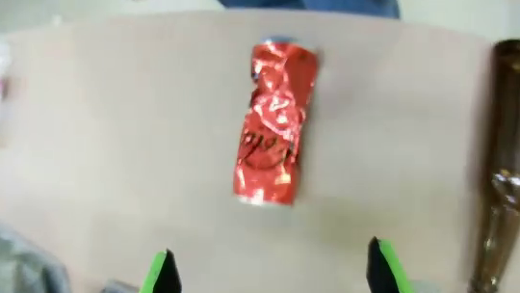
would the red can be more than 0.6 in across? Yes
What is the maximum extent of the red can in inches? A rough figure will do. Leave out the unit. 4
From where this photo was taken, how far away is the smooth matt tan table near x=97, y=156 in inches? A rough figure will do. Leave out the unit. 13
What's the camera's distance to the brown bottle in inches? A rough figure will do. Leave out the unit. 7
